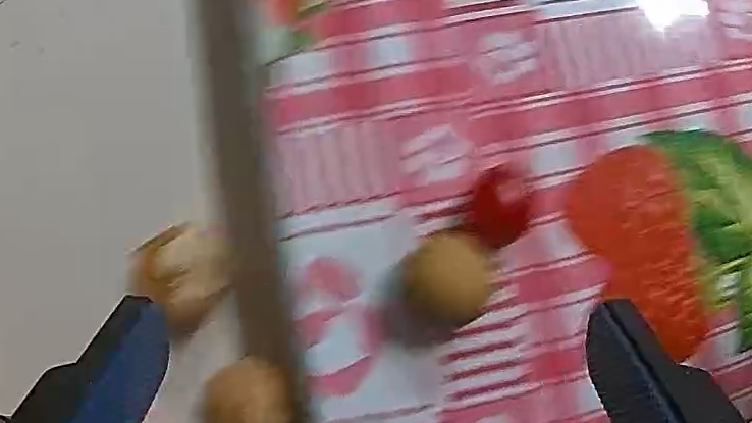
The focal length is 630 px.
what depth is the small red tomato at pixel (502, 200) at
Reply in plain English. -> It's roughly 18.0 cm from the lens.
Judging by the image, how wide do you think the small red tomato at pixel (502, 200) is? Reply in plain English. -> Approximately 2.0 cm.
Report the depth value at the white tray. Reply in plain English. -> Close to 20.0 cm.
